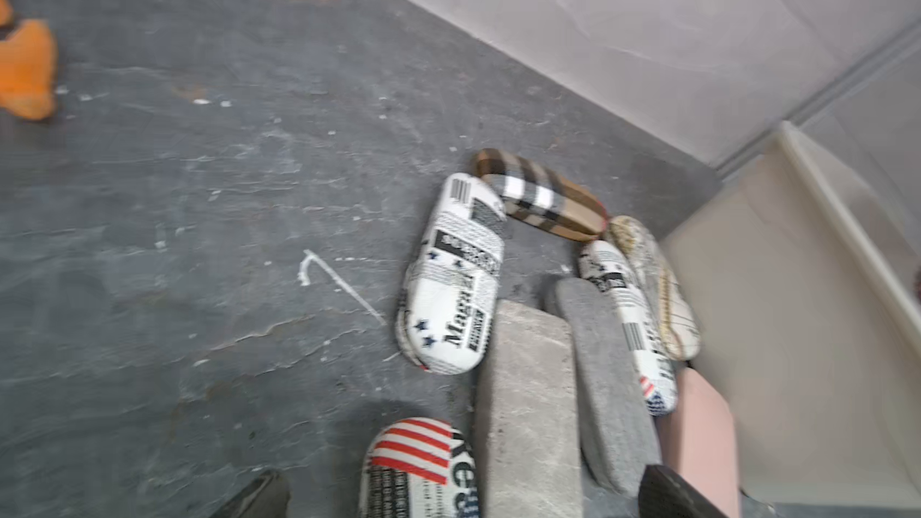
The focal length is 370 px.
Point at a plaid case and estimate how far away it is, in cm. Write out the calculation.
Position in the image: (546, 200)
Endpoints: (527, 222), (549, 169)
Apparent size = sqrt((549 - 527)^2 + (222 - 169)^2) = 57 px
Actual size: about 5.5 cm
Depth = focal length * actual size / apparent size = 370 * 5.5 / 57 = 35.7 cm
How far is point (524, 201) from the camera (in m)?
0.34
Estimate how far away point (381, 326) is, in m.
0.25
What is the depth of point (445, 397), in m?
0.25
